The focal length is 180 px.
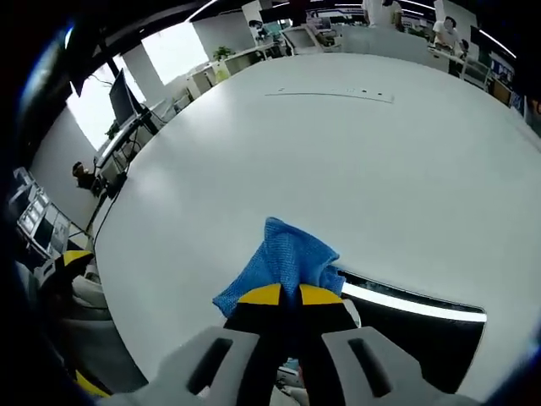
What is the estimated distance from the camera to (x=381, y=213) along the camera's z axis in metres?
0.150

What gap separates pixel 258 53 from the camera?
2.974 meters

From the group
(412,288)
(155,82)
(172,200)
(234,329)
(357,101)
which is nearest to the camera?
(234,329)

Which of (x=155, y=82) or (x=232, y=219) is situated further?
(x=155, y=82)

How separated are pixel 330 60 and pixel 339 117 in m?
0.564

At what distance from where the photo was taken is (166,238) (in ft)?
0.672

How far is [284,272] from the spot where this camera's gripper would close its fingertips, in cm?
2.5

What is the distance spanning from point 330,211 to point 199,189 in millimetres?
183

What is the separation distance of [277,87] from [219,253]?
44.8cm

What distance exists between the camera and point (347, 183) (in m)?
0.179

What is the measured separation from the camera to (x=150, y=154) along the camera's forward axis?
42.8 centimetres

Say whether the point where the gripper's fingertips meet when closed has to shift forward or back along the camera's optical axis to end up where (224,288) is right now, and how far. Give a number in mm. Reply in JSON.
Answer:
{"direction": "forward", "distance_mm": 21}

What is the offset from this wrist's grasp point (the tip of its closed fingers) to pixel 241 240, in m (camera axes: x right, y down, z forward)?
(-0.051, -0.020, 0.046)

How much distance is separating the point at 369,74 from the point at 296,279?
1.898 feet

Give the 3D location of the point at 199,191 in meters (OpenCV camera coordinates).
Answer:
(-0.115, -0.020, 0.236)

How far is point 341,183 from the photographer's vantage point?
0.594 feet

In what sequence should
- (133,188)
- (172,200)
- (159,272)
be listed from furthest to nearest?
(133,188) → (172,200) → (159,272)

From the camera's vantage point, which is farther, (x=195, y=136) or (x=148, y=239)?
(x=195, y=136)

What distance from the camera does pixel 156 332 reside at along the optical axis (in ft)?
0.427

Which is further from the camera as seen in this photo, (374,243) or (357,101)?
(357,101)

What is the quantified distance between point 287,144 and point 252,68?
2.912ft

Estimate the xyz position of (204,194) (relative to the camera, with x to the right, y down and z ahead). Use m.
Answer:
(-0.105, -0.014, 0.229)

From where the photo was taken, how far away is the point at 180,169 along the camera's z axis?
0.293m

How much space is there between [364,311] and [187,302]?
0.551 feet

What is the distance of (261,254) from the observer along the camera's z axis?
12.0cm

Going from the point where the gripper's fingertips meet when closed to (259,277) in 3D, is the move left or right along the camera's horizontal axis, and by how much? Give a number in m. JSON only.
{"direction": "left", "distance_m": 0.025}

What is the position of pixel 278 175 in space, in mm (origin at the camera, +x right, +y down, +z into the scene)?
(-2, -36, 211)
